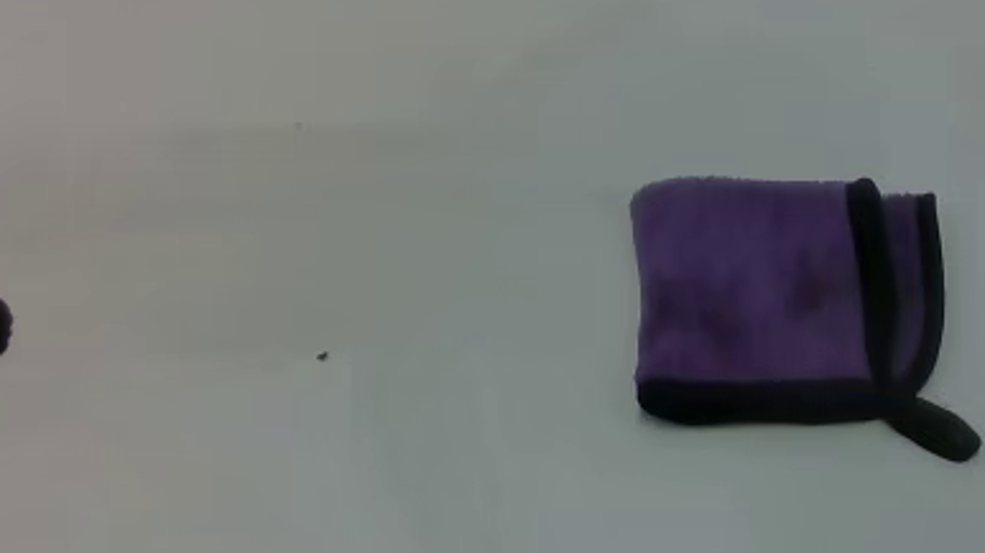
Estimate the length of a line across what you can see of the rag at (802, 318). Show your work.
True size: about 11.5 cm
Edge pixels: (642, 316), (943, 321)
Apparent size = sqrt((943 - 642)^2 + (321 - 316)^2) = 301 px
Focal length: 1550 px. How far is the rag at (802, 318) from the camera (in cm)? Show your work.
Depth = focal length * true size / apparent size = 1550 * 11.5 / 301 = 59.2 cm
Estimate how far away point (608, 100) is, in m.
0.671
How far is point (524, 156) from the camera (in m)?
0.653
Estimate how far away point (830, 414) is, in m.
0.572
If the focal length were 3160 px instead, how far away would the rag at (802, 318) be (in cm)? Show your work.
Depth = focal length * true size / apparent size = 3160 * 11.5 / 301 = 120.7 cm
